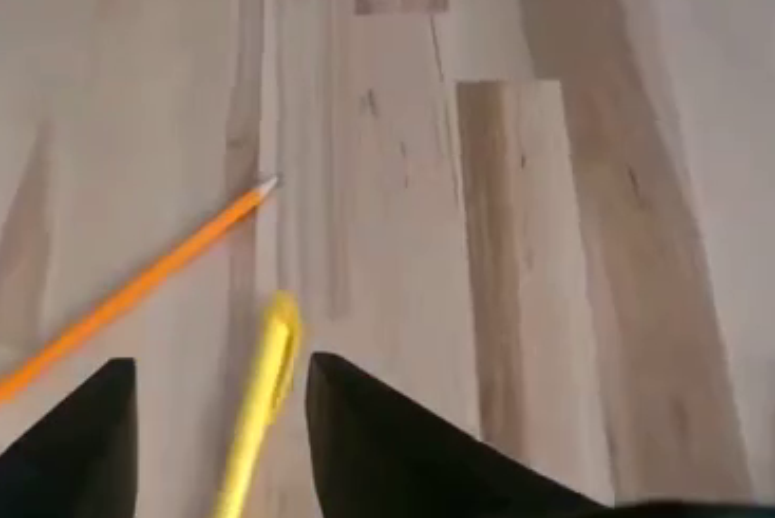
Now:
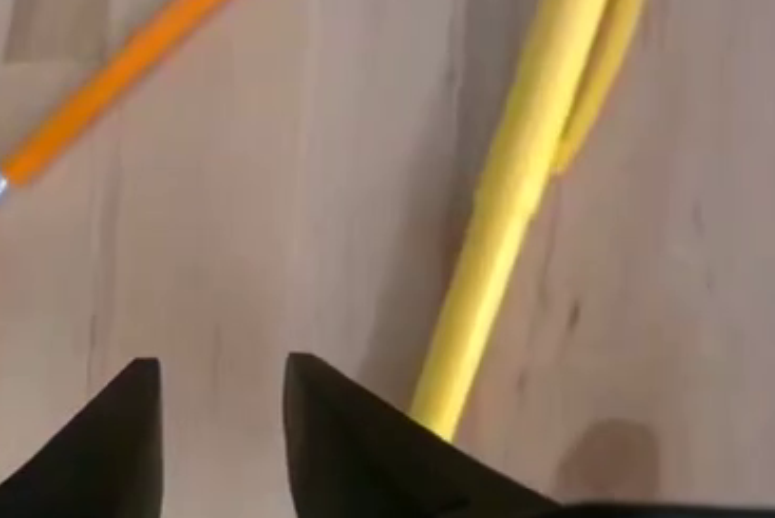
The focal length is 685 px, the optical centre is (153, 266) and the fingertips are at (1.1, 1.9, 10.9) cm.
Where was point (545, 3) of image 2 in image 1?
[260, 344]
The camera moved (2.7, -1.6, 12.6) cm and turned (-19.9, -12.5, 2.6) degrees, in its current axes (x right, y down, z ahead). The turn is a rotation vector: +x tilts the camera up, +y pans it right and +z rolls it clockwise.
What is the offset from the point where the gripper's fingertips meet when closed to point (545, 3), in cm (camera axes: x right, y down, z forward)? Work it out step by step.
Match in image 1: (260, 344)
Lens distortion: small
Corrected for the turn = (260, 344) rotated by (19.9, 12.5, -2.6) degrees = (425, 90)
Shift in x = 425 - 545 = -120 px
Pixels from centre = 425 - 153 = 272 px
Depth = (focal length × move right - pixels from centre × move ahead) / shift = (685 × 2.7 - 272 × 12.6) / (-120) = (1849.5 - 3427.2) / (-120) = -1577.7 / (-120) = 13.1 cm
Right of the camera = (x - centre x) × depth / focal length = (545 - 153) × 13.1 / 685 = 7.5 cm
Down from the camera = (y - centre y) × depth / focal length = (3 - 266) × 13.1 / 685 = -5.0 cm
Offset = (right, down, depth) - fingertips = (7.5, -5.0, 13.1) - (1.1, 1.9, 10.9) = (6.4, -6.9, 2.2) cm
Between the fingers? no
